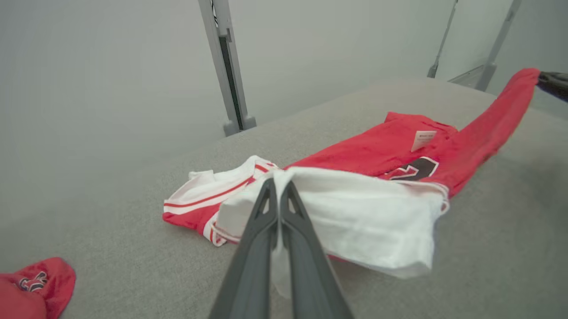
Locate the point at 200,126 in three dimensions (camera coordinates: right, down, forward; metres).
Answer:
(-0.268, -0.137, 0.693)

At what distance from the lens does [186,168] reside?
0.357 m

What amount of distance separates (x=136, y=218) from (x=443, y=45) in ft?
4.545

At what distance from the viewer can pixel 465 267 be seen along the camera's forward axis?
20.8 cm

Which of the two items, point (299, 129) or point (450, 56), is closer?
point (299, 129)

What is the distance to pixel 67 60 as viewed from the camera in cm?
44.6

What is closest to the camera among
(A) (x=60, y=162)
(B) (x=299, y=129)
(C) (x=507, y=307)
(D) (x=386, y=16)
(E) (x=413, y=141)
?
(C) (x=507, y=307)

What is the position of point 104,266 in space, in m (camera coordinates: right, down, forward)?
(-0.199, 0.107, 0.233)

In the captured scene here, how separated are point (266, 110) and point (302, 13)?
0.316m

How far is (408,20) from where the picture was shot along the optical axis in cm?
84.5

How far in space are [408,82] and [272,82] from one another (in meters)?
0.407

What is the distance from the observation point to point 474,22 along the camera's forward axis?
3.337 feet

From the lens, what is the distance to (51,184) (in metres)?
0.555

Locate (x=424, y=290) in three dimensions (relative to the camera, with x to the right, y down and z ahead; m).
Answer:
(0.130, 0.112, 0.197)

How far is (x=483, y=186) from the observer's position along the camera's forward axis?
27.5cm

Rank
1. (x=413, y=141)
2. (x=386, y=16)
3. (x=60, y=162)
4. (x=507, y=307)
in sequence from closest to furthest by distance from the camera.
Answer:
(x=507, y=307)
(x=413, y=141)
(x=60, y=162)
(x=386, y=16)

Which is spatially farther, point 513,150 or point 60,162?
point 60,162

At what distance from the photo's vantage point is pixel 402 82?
1.869 feet

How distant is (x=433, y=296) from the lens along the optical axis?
0.193m

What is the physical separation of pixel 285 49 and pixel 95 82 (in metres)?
0.516

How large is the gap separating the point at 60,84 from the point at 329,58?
76.6cm

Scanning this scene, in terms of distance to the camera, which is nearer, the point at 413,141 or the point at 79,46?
the point at 413,141
